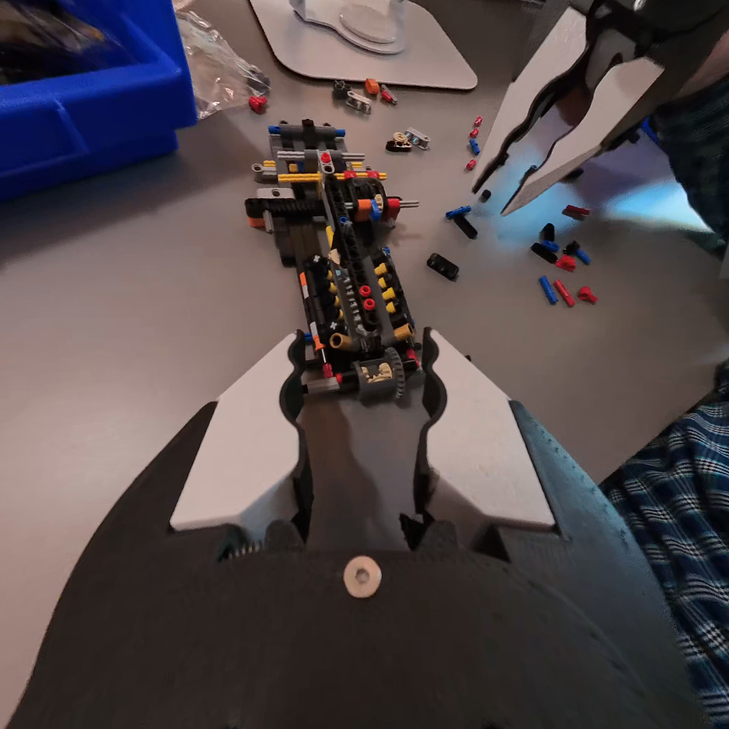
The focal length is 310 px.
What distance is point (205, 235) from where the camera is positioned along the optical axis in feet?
0.615

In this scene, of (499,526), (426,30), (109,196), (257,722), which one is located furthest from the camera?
(426,30)

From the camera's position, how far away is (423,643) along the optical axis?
4.2 centimetres

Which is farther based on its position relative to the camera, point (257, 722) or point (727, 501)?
point (727, 501)

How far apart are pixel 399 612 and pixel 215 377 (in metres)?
0.142

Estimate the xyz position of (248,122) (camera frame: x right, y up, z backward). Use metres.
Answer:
(-0.089, 0.186, -0.234)

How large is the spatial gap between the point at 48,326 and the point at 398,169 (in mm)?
257

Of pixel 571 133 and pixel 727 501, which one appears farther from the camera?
pixel 571 133

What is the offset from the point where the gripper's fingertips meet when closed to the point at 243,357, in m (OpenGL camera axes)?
(-0.065, -0.011, -0.013)

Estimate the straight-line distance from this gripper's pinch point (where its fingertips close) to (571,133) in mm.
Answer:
196

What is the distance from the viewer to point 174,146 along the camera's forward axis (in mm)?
199

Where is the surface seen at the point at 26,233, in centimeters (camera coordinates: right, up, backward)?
(-17.8, 6.9, -16.0)

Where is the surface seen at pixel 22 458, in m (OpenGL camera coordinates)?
(-0.140, -0.038, -0.126)

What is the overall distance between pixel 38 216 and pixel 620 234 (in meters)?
0.454

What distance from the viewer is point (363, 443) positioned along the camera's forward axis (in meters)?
0.163

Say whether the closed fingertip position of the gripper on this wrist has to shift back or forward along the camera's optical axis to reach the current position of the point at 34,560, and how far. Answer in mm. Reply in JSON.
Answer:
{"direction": "back", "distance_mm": 37}

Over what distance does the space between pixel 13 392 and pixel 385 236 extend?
0.219 metres

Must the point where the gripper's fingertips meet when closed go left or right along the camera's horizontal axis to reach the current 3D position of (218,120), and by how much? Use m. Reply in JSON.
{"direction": "left", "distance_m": 0.108}

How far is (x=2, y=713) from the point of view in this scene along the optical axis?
100 millimetres

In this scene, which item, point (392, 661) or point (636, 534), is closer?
point (392, 661)

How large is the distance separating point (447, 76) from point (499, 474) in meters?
0.431

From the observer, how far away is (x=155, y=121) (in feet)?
0.551

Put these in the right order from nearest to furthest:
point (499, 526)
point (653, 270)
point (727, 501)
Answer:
point (499, 526) → point (727, 501) → point (653, 270)

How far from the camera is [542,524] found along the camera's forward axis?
0.198 ft

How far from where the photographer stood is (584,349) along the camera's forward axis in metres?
0.230

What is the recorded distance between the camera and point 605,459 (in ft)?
0.647

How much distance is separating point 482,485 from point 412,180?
26.2 centimetres
